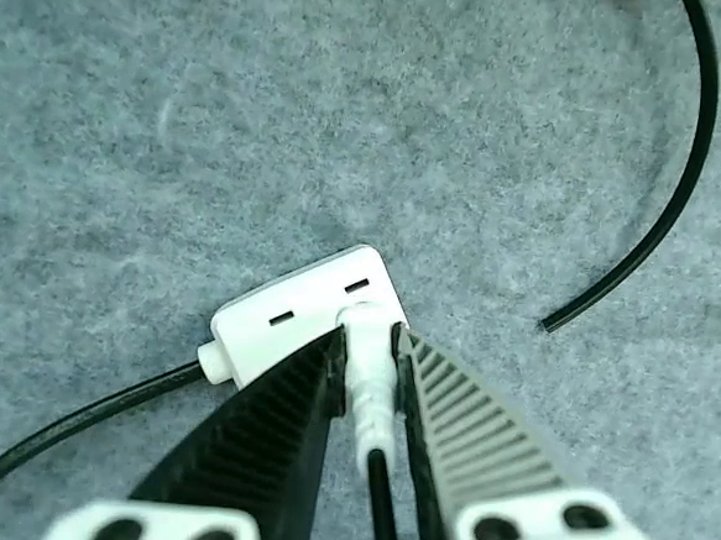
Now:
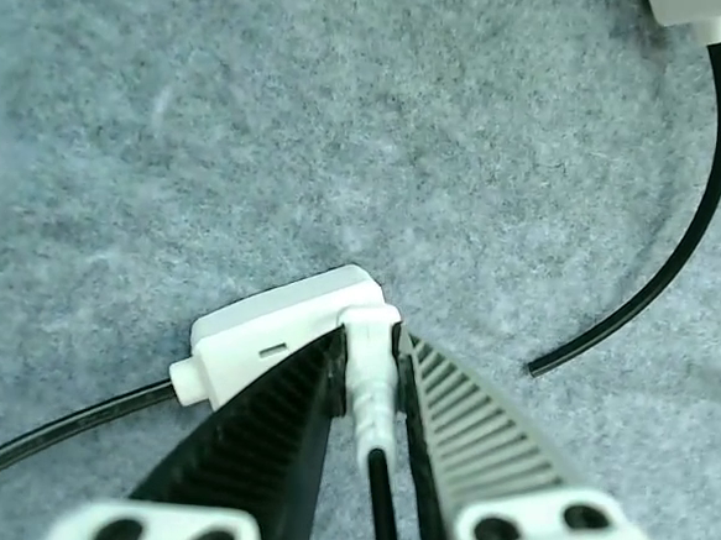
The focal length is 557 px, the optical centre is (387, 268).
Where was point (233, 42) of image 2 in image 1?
[223, 51]
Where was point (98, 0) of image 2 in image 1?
[98, 29]
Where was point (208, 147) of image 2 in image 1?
[212, 150]
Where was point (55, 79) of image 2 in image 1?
[70, 106]
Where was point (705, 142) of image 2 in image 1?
[693, 83]
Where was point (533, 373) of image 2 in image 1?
[548, 329]
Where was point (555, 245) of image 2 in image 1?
[554, 202]
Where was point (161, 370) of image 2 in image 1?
[194, 357]
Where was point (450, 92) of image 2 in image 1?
[431, 69]
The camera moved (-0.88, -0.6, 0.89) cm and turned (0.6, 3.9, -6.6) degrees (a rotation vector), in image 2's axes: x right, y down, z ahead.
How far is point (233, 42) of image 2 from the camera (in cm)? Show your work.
Match in image 1: (223, 51)
Lens distortion: small
Corrected for the turn = (223, 51) rotated by (-0.6, -3.9, 6.6) degrees = (208, 33)
Disparity in x = 208 - 233 = -25 px
Pixels from centre = 208 - 387 = -179 px
Depth = (focal length * move right - pixels from centre * move ahead) / disparity = (557 * (-0.88) - (-179) * 0.89) / (-25) = (-490.16 - (-159.31)) / (-25) = -330.85 / (-25) = 13.2 cm
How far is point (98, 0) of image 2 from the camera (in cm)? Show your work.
Match in image 1: (98, 29)
Lens distortion: small
Corrected for the turn = (98, 29) rotated by (-0.6, -3.9, 6.6) degrees = (80, -8)
Disparity in x = 80 - 98 = -18 px
Pixels from centre = 80 - 387 = -307 px
Depth = (focal length * move right - pixels from centre * move ahead) / disparity = (557 * (-0.88) - (-307) * 0.89) / (-18) = (-490.16 - (-273.23)) / (-18) = -216.93 / (-18) = 12.1 cm
